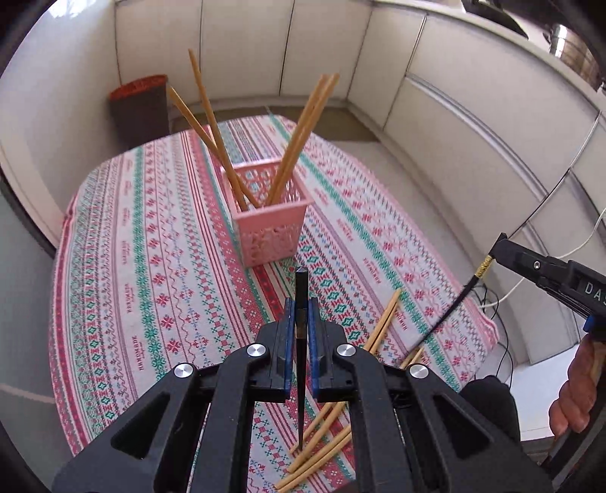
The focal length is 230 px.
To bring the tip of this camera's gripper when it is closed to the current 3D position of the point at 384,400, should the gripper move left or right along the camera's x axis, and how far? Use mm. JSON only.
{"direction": "right", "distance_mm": 24}

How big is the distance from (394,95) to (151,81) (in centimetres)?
106.8

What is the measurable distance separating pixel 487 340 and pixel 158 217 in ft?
1.780

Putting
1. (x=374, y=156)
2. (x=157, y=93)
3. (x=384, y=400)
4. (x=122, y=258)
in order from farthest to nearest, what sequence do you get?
(x=374, y=156) → (x=157, y=93) → (x=122, y=258) → (x=384, y=400)

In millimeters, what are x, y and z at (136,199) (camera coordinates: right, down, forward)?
(-276, -80, 308)

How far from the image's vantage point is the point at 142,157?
360 mm

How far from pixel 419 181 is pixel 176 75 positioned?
119.7 centimetres

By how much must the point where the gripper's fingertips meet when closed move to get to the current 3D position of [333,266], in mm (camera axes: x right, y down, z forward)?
(40, -11, 167)

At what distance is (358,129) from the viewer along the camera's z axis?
109.2 centimetres

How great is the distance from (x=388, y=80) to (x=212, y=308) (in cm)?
111.4

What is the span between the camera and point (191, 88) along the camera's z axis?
0.822 metres

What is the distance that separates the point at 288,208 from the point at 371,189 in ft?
0.802

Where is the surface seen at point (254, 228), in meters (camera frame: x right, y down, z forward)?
(-0.046, -0.019, 0.217)

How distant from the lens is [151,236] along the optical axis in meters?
0.278

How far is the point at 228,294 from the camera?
0.837 feet

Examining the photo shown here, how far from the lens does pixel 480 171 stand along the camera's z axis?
56.4 cm

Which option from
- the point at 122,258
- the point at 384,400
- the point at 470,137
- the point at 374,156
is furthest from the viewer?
the point at 374,156

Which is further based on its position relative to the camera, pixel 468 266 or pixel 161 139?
pixel 468 266

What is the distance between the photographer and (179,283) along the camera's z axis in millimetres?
250

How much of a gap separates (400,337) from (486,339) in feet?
0.565

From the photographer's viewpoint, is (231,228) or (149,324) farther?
(231,228)

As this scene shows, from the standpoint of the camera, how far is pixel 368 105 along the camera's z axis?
39.35 inches

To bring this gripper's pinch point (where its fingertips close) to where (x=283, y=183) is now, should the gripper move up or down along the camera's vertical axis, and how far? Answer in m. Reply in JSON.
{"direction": "up", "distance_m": 0.103}

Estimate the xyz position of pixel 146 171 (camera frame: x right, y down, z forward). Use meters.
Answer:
(-0.289, -0.141, 0.343)

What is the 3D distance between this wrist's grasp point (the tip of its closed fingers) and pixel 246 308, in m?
0.139

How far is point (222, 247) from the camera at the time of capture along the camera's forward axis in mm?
290
